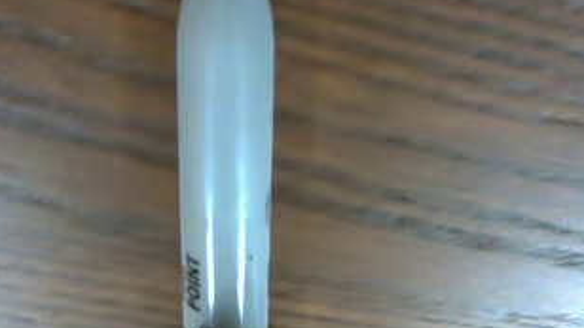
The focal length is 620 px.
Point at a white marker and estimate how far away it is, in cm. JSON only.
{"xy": [224, 27], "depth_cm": 6.7}
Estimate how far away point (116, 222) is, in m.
0.085
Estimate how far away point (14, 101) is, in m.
0.079
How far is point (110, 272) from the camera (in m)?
0.089
